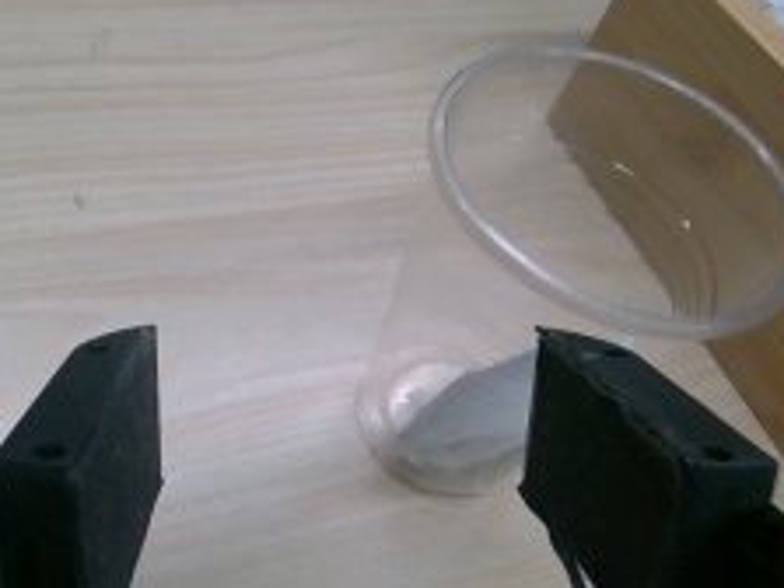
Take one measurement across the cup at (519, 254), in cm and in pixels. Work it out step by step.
Real span ≈ 8.8 cm
Edges: (375, 348), (734, 117)
Apparent span = sqrt((734 - 375)^2 + (348 - 117)^2) = 427 px
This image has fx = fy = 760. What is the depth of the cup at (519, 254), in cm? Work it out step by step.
Depth = focal length * real span / apparent span = 760 * 8.8 / 427 = 15.7 cm
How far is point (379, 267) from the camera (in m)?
0.240
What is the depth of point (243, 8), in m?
0.307
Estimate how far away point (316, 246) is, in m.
0.241
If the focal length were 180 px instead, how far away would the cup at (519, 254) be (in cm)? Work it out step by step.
Depth = focal length * real span / apparent span = 180 * 8.8 / 427 = 3.7 cm
